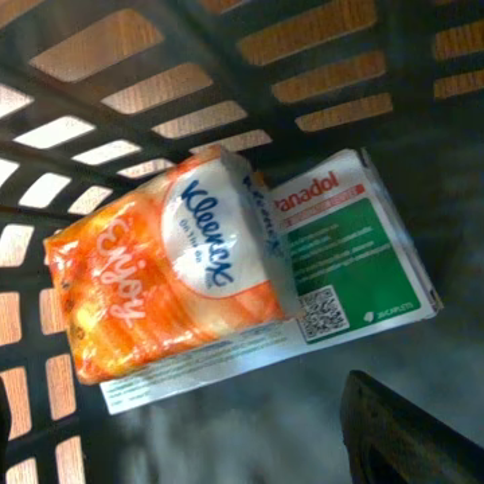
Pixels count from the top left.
<question>Would lining up on the medicine box at <359, 256> mean heading right?</question>
<answer>Yes</answer>
<question>my fingertips and the Kleenex pack at <166, 274>: how far apart in mm? Number only.</question>
<answer>36</answer>
<question>Is the medicine box at <359, 256> still farther away than 30 mm along the line the tool tip is pointing?</question>
<answer>Yes</answer>
